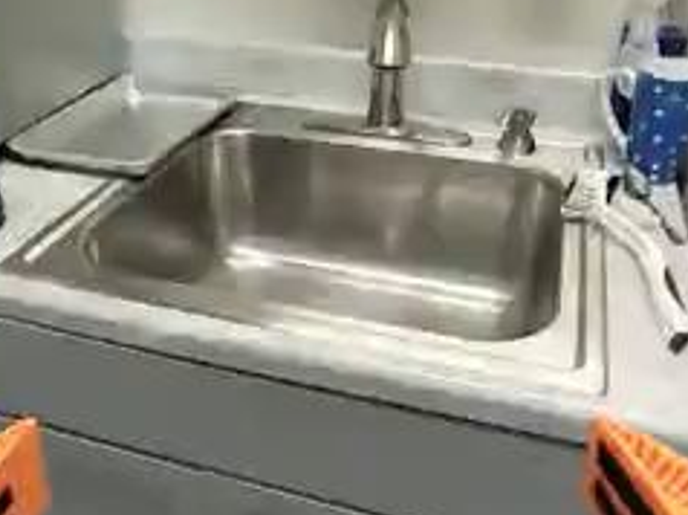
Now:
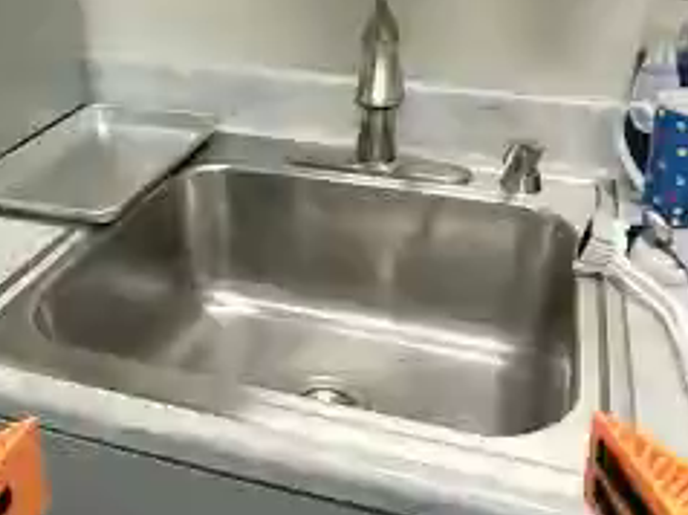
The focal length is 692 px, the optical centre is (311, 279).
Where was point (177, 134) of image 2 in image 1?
[202, 102]
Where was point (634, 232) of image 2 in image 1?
[614, 183]
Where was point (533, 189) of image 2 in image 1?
[527, 151]
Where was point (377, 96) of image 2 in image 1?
[387, 57]
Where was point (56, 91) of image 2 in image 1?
[94, 60]
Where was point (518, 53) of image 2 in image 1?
[516, 29]
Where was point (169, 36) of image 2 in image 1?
[196, 13]
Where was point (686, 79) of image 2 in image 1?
[665, 49]
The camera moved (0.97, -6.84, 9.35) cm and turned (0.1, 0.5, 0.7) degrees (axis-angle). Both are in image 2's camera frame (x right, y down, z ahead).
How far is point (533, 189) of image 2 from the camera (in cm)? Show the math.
Same point in image 1: (527, 151)
Lens distortion: small
Without the rotation = (527, 151) rotated by (-0.1, -0.5, -0.7) degrees = (519, 150)
Disparity in y = 150 − 189 = -39 px
Pixels from centre = 150 − 279 = -129 px
Depth = (focal length × move down − pixels from centre × move ahead) / disparity = (692 × (-6.84) − (-129) × 9.35) / (-39) = (-4733.28 − (-1206.15)) / (-39) = -3527.13 / (-39) = 90.4 cm
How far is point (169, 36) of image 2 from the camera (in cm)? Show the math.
Same point in image 1: (196, 13)
Lens distortion: small
Without the rotation = (196, 13) rotated by (-0.1, -0.5, -0.7) degrees = (187, 15)
Disparity in y = 15 − 36 = -21 px
Pixels from centre = 15 − 279 = -264 px
Depth = (focal length × move down − pixels from centre × move ahead) / disparity = (692 × (-6.84) − (-264) × 9.35) / (-21) = (-4733.28 − (-2468.4)) / (-21) = -2264.88 / (-21) = 107.9 cm
